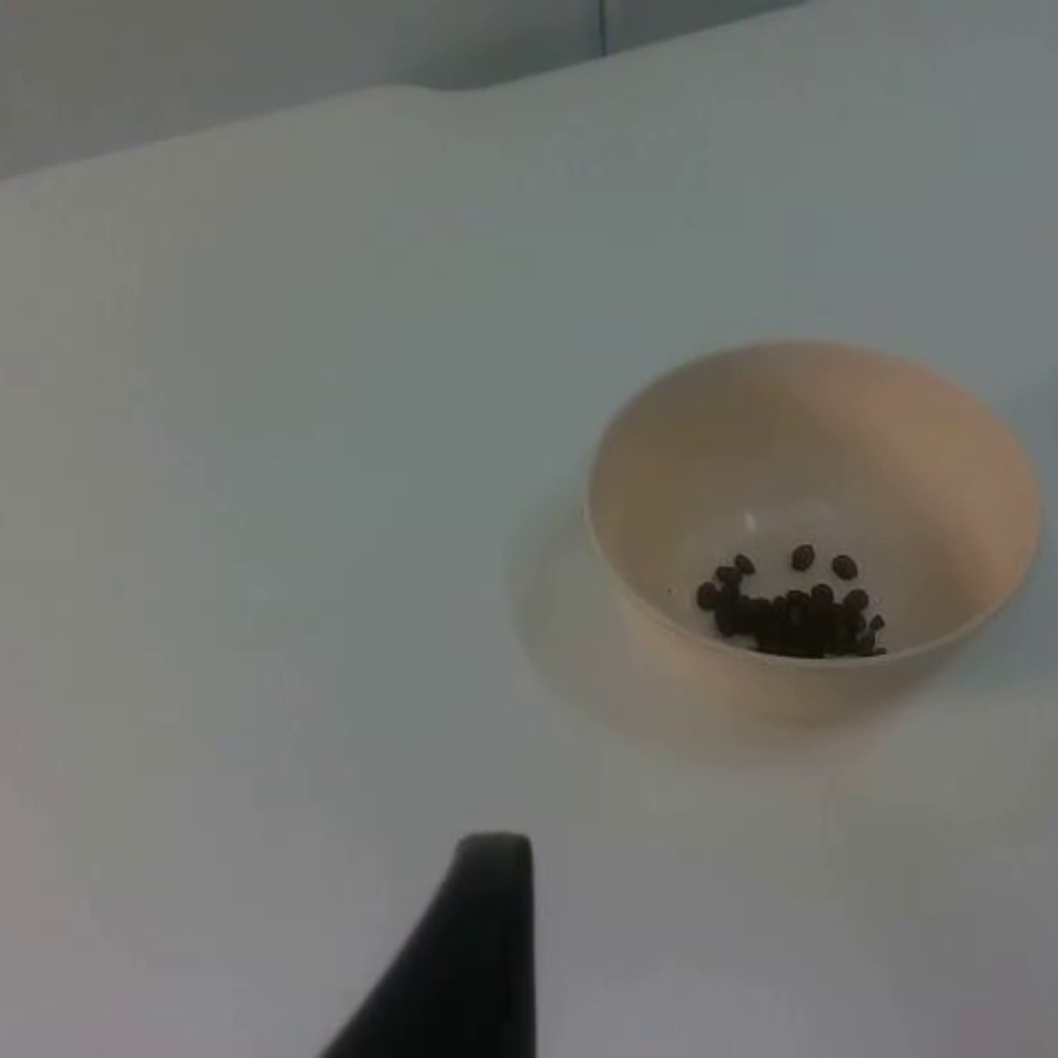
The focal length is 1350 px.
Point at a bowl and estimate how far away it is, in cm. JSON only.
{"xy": [821, 430], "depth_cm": 50.2}
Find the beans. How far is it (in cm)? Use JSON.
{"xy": [792, 611], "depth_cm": 49.0}
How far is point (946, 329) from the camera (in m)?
0.59
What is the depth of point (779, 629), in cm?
48.5
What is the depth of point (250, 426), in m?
0.58
